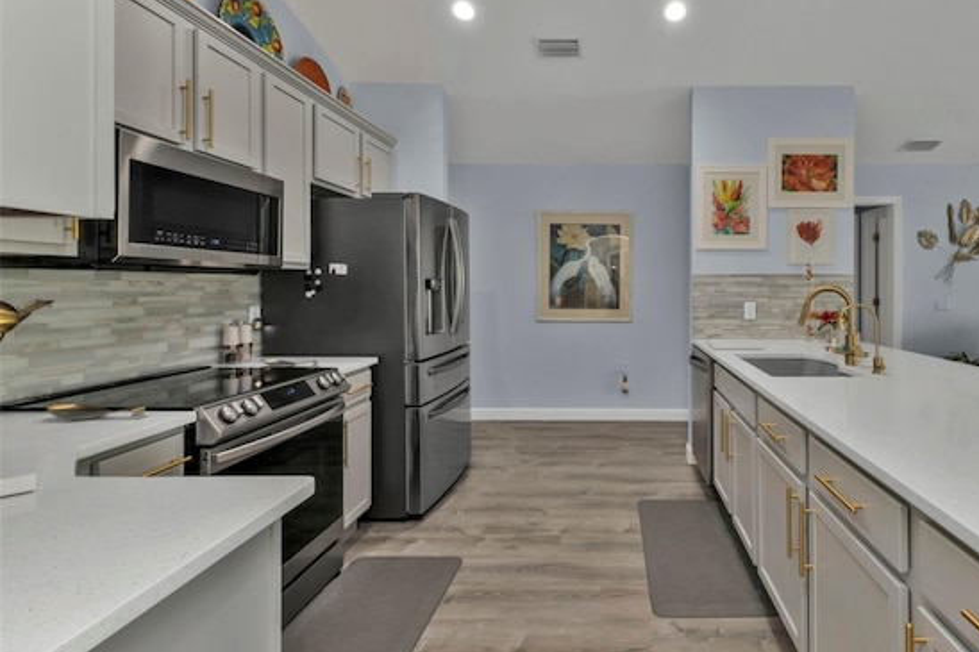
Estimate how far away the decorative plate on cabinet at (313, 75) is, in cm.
361.7
